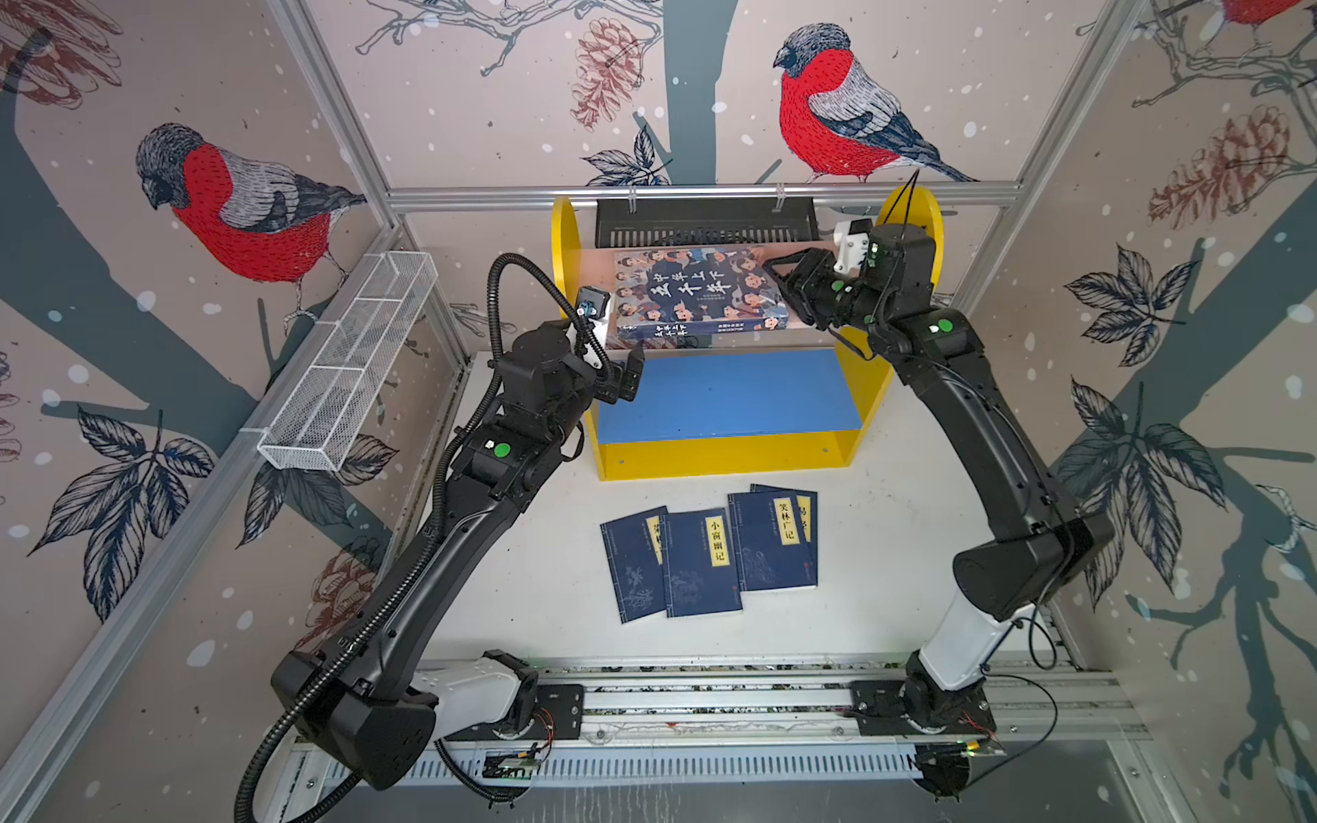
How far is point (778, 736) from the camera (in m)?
0.73
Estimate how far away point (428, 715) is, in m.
0.43
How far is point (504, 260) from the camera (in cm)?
45.8
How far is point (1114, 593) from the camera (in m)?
0.76
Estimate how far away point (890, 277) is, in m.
0.54
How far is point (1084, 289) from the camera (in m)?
0.80
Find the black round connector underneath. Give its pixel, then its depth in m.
(951, 771), 0.714 m
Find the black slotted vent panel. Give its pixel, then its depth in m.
(622, 223), 0.949 m
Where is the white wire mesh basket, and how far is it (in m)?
(329, 405), 0.734 m
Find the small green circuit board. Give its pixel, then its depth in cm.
(529, 766), 70.8 cm
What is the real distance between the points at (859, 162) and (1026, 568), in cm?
76.3
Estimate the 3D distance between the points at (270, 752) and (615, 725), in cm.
49.4
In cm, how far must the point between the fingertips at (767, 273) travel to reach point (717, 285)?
7.4
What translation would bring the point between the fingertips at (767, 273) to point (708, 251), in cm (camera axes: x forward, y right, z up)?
5.1, -8.1, 4.7
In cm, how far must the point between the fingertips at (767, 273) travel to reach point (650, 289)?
17.0
